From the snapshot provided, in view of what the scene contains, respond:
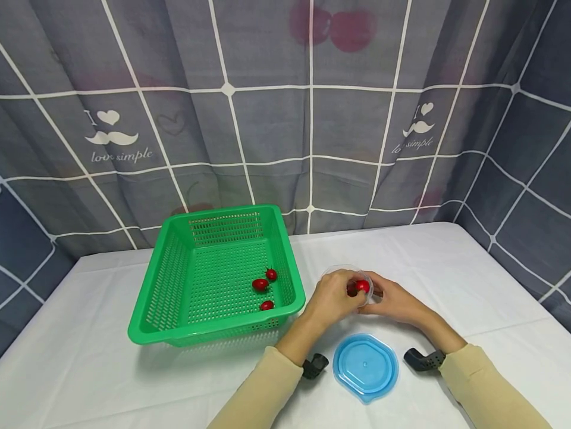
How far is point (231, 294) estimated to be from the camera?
1.955ft

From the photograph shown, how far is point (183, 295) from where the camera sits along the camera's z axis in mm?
588

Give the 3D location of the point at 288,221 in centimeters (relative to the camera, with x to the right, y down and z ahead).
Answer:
(0.9, 2.3, 74.8)

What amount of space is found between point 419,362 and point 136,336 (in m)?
0.43

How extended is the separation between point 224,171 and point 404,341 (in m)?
0.52

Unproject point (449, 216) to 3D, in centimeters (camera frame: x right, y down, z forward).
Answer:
(48.6, 0.8, 76.7)

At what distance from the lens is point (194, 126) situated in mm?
556

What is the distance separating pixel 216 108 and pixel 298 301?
0.41 meters

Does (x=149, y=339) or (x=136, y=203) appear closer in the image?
(x=149, y=339)

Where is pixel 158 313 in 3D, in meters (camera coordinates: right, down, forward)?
(-0.213, 0.187, 0.492)

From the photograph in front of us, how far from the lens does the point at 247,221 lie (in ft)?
2.34

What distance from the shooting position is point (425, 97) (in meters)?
0.52

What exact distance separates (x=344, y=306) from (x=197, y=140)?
1.475 ft

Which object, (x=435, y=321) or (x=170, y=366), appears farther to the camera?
(x=170, y=366)

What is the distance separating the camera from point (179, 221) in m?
0.68

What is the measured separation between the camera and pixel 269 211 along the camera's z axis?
69.2 centimetres

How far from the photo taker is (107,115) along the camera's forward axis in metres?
0.52

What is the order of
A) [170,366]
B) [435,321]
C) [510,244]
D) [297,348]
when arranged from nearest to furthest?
[297,348] → [435,321] → [170,366] → [510,244]

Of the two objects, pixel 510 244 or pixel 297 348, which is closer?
pixel 297 348

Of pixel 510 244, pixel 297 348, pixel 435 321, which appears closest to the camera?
pixel 297 348

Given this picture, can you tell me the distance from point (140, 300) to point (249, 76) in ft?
1.52

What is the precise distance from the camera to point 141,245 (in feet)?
2.47

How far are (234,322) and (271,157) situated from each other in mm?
371
